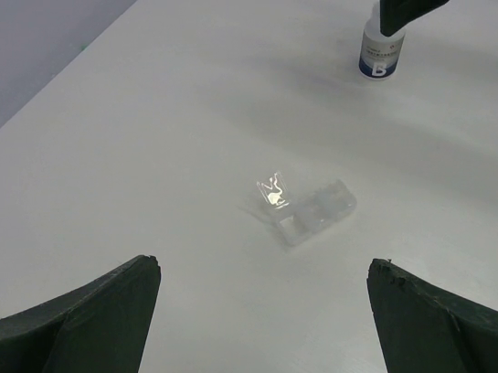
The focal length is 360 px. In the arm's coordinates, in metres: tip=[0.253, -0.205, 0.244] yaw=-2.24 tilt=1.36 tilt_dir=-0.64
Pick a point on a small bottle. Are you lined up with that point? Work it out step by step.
Small bottle: at (380, 49)
Spot straight below the gripper: (293, 346)
Error right in the picture ≈ 0.124 m
Error up in the picture ≈ 0.339 m
Picture right, in the arm's axes = (cos(yaw), sin(yaw)) = (cos(-2.24), sin(-2.24)) = (-0.620, -0.784)
Picture up, in the arm's axes = (-sin(yaw), cos(yaw)) = (0.784, -0.620)
Move = error right × picture right + error up × picture up = 0.124 × (-0.620, -0.784) + 0.339 × (0.784, -0.620) = (0.189, -0.307) m
Target = tip + move = (0.253, -0.205) + (0.189, -0.307) = (0.442, -0.512) m
Length of the move = √(0.189² + (-0.307)²) = 0.361 m
Lined up (within 0.02 m)? 0.361 ≥ 0.02, so no
